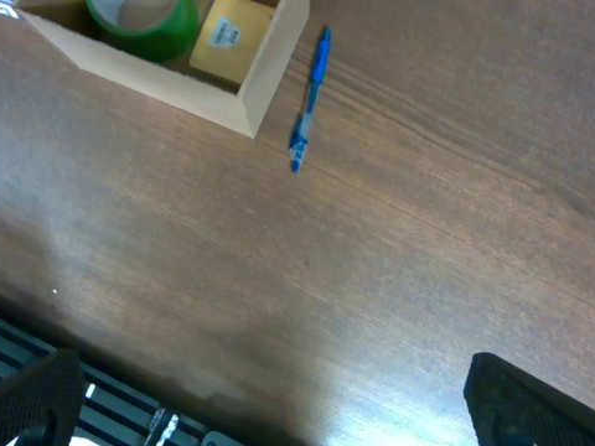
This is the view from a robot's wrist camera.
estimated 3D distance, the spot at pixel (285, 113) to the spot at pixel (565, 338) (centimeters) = 33
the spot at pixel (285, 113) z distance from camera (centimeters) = 39
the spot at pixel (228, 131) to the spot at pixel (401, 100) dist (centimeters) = 17
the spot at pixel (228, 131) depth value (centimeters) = 39
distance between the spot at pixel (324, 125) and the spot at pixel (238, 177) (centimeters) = 10
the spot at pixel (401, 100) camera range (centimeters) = 39
